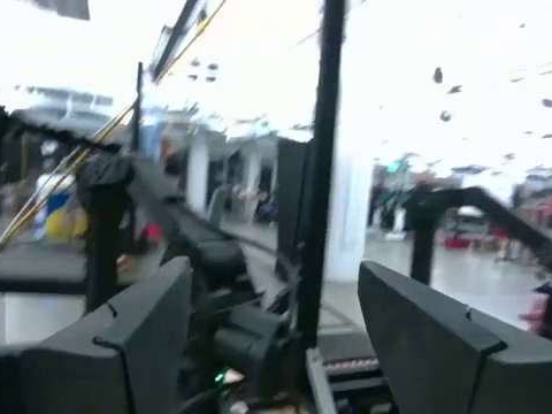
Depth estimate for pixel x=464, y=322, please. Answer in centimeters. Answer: 7.1 centimeters
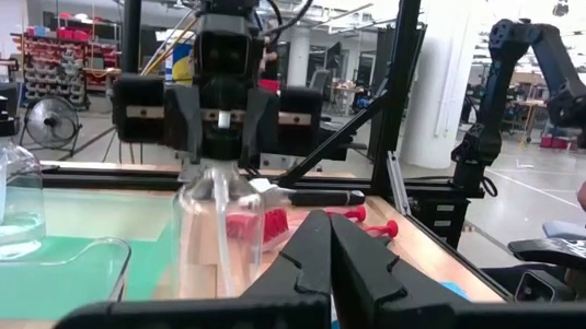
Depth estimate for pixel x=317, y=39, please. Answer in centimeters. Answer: 413.4 centimeters
